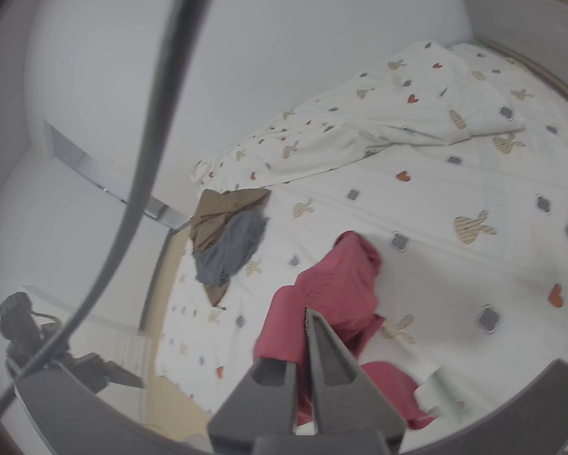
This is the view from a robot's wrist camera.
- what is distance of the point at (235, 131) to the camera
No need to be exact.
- In camera coordinates, the point at (235, 131) has a depth of 1117 mm.
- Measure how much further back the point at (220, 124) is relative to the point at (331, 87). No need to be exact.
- The depth offset of the point at (220, 124) relative to the point at (331, 87) is 302 mm.
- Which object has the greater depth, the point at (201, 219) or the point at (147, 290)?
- Ranking the point at (201, 219) and the point at (147, 290) by depth, the farther comes out as the point at (147, 290).
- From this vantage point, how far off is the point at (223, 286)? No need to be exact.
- From the viewpoint of this photo, the point at (223, 286) is 664 mm away.
